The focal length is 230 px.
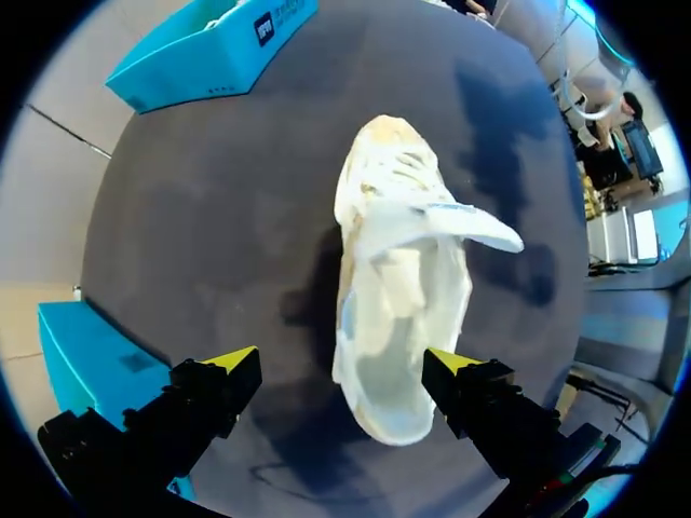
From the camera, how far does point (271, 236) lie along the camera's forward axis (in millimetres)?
236

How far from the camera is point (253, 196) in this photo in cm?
23.9

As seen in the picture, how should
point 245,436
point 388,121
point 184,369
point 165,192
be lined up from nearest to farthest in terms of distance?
point 184,369, point 388,121, point 245,436, point 165,192

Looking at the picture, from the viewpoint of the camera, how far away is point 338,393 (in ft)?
0.738

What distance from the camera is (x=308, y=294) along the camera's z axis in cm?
23.2

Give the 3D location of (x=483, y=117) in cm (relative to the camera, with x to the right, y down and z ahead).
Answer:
(21.9, -23.0, 25.1)

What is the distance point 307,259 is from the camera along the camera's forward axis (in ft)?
0.769

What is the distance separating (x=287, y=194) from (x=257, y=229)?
0.051m

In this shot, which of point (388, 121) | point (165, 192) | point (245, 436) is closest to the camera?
point (388, 121)

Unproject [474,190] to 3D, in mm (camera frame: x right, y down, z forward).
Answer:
(164, -93, 241)

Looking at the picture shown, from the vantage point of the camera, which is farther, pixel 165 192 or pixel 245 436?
pixel 165 192

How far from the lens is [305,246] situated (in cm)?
23.5

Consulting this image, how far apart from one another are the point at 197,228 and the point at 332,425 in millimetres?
288

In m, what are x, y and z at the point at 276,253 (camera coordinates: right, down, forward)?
(-0.070, -0.012, 0.235)

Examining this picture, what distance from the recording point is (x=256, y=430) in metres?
0.220

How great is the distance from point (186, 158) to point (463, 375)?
0.373 meters

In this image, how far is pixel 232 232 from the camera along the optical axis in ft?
0.775

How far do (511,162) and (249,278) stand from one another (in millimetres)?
388

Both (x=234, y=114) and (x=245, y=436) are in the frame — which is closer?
(x=245, y=436)

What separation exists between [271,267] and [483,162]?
0.300 metres

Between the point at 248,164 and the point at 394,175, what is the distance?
18.5cm

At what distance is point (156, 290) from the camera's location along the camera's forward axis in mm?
231

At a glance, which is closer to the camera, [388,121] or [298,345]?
[388,121]
